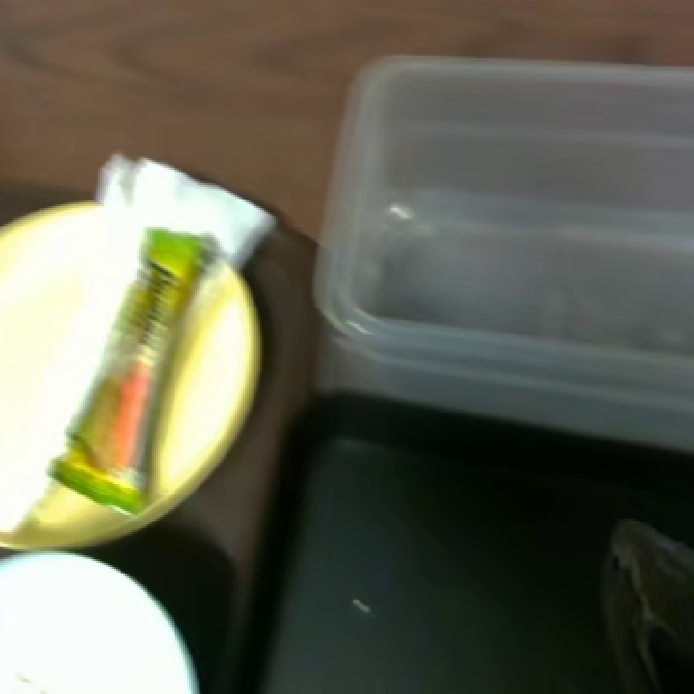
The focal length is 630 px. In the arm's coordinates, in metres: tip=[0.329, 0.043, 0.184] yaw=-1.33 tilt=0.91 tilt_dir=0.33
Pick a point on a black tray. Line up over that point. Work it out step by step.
Black tray: at (448, 511)
Where the gripper would land: (337, 635)
Gap right in the picture ≈ 0.051 m
Gap up in the picture ≈ 0.050 m
Picture right, in the arm's axes = (cos(yaw), sin(yaw)) = (cos(-1.33), sin(-1.33)) = (0.238, -0.971)
Picture up, in the arm's axes = (-sin(yaw), cos(yaw)) = (0.971, 0.238)
Move = gap right · picture right + gap up · picture up = 0.051 · (0.238, -0.971) + 0.050 · (0.971, 0.238) = (0.061, -0.038) m
Target = tip + move = (0.329, 0.043) + (0.061, -0.038) = (0.390, 0.005) m
Length of the move = √(0.061² + (-0.038)²) = 0.072 m
Lined up before moving (within 0.02 m)? 0.072 ≥ 0.02, so no
